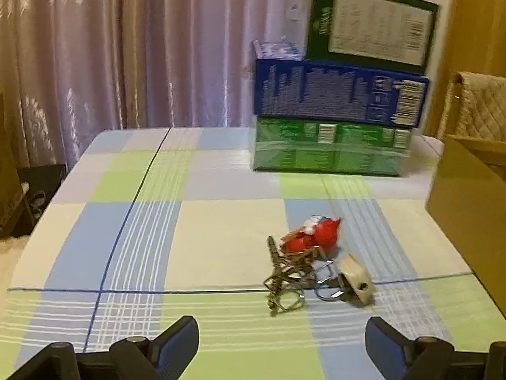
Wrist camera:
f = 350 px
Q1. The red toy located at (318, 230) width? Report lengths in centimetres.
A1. 3.3 cm

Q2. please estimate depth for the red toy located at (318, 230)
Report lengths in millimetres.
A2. 393 mm

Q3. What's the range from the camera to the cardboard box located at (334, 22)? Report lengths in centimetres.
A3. 42.9 cm

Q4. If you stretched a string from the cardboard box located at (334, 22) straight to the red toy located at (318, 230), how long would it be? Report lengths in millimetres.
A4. 302 mm

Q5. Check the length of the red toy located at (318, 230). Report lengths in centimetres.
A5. 6.0 cm

